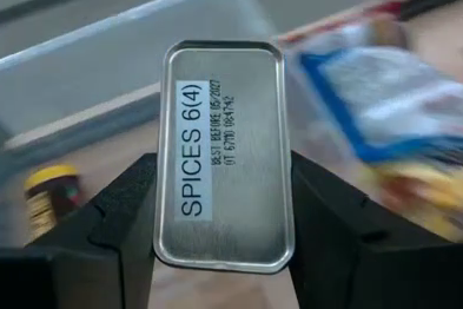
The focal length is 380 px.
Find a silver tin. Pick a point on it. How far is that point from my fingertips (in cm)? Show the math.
Where the fingertips would meet: at (213, 167), depth ≈ 11.0 cm
Silver tin: at (225, 222), depth ≈ 8.6 cm
Forward = object depth − fingertip depth = 8.6 − 11.0 = -2.4 cm
Right of the fingertips ≈ 0.1 cm
Down from the fingertips ≈ 0.8 cm
Straight-line distance = √(forward² + right² + down²) = √((-2.4)² + 0.1² + 0.8²) = 2.5 cm
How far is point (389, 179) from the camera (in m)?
0.244
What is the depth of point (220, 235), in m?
0.085
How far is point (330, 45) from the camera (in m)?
0.304
